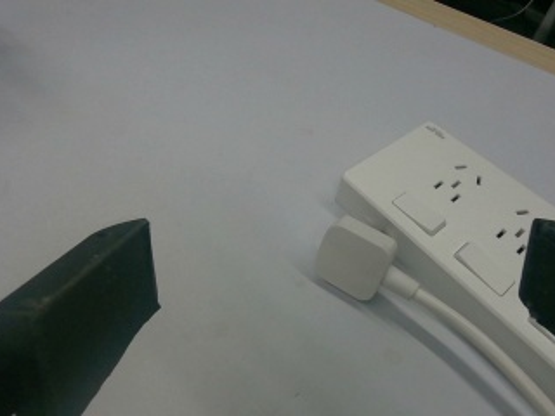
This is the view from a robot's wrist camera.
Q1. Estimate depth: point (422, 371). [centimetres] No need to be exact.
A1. About 18 cm.

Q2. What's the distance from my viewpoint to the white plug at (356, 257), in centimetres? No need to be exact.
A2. That's 19 cm.

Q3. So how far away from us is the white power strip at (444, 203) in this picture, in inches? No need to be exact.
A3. About 8 in from the camera.

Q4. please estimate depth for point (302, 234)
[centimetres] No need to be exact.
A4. That's 23 cm.

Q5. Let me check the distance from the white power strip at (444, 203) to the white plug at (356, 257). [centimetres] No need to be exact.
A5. Best guess: 7 cm.

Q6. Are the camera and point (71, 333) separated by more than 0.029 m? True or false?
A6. true

